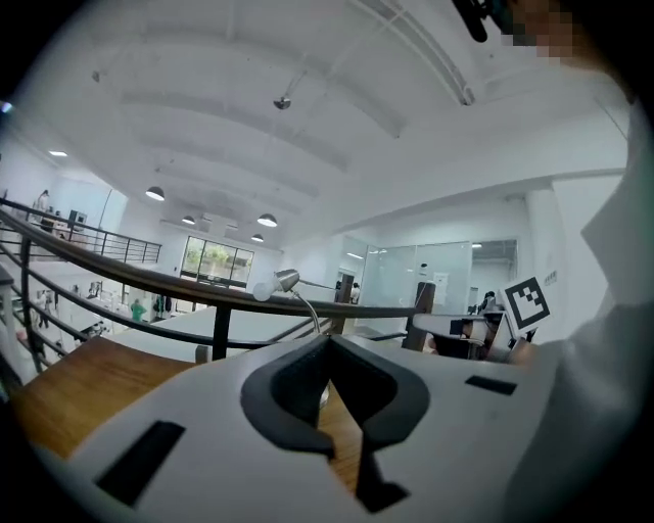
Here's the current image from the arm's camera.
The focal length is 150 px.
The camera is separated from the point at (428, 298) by 141 centimeters.
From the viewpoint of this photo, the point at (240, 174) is 343 centimeters away.
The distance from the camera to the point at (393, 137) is 208 centimeters.
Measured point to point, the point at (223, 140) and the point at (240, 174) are 105 centimeters apart.
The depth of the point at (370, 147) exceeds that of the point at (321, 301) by 176 centimeters.
